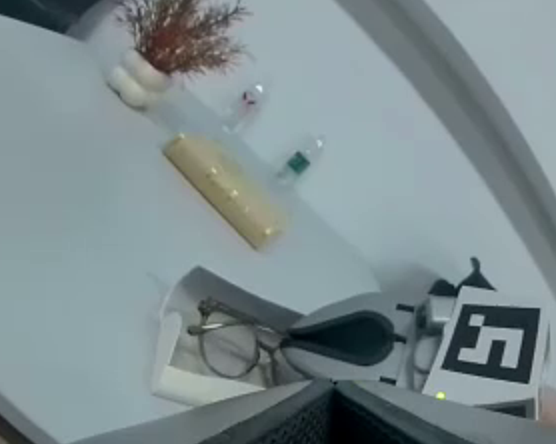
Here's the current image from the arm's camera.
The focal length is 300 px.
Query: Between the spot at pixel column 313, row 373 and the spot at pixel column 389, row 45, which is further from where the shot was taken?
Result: spot at pixel column 389, row 45
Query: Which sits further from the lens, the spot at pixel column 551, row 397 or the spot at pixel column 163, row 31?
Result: spot at pixel column 163, row 31
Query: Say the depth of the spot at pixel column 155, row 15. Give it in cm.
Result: 41.9
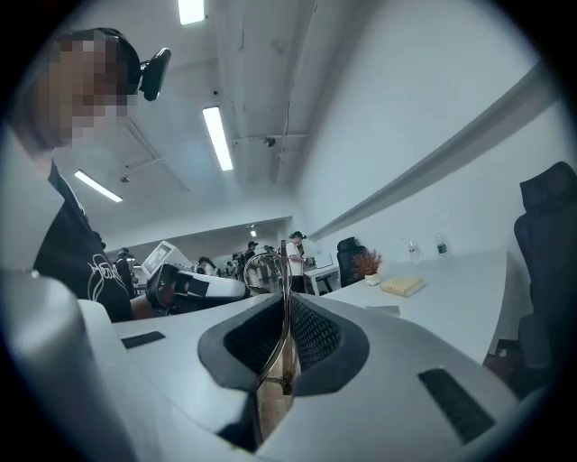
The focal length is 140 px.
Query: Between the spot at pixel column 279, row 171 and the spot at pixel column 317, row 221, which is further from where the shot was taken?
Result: spot at pixel column 279, row 171
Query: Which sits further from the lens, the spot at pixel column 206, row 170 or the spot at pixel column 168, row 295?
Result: spot at pixel column 206, row 170
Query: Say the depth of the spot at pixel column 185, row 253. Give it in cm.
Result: 373.4
